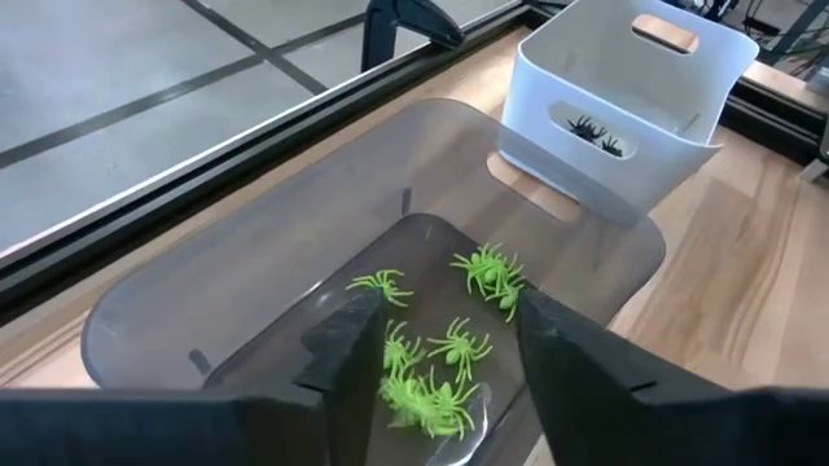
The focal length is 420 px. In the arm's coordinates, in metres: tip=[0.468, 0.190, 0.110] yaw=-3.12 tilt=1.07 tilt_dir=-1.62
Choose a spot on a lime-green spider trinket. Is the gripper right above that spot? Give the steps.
Lime-green spider trinket: at (404, 354)
Spot straight below the gripper: (407, 436)
Gap right in the picture: about -0.003 m
Gap up in the picture: about 0.038 m
Picture right, in the arm's axes = (cos(yaw), sin(yaw)) = (cos(-3.12), sin(-3.12)) = (-1.000, -0.022)
Picture up, in the arm's axes = (-sin(yaw), cos(yaw)) = (0.022, -1.000)
Move = gap right * picture right + gap up * picture up = -0.003 * (-1.000, -0.022) + 0.038 * (0.022, -1.000) = (0.004, -0.038) m
New position = tip + move = (0.468, 0.190) + (0.004, -0.038) = (0.472, 0.152) m
Length of the move = sqrt(0.004^2 + (-0.038)^2) = 0.038 m
Lined up (within 0.02 m)? 0.038 >= 0.02, so no
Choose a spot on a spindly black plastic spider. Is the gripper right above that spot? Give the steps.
Spindly black plastic spider: at (583, 128)
Spot straight below the gripper: (407, 436)
Gap right in the picture: about 0.109 m
Gap up in the picture: about 0.182 m
Picture right, in the arm's axes = (cos(yaw), sin(yaw)) = (cos(-3.12), sin(-3.12)) = (-1.000, -0.022)
Picture up, in the arm's axes = (-sin(yaw), cos(yaw)) = (0.022, -1.000)
Move = gap right * picture right + gap up * picture up = 0.109 * (-1.000, -0.022) + 0.182 * (0.022, -1.000) = (-0.105, -0.184) m
New position = tip + move = (0.468, 0.190) + (-0.105, -0.184) = (0.363, 0.006) m
Length of the move = sqrt((-0.105)^2 + (-0.184)^2) = 0.212 m
Lined up (within 0.02 m)? 0.212 >= 0.02, so no
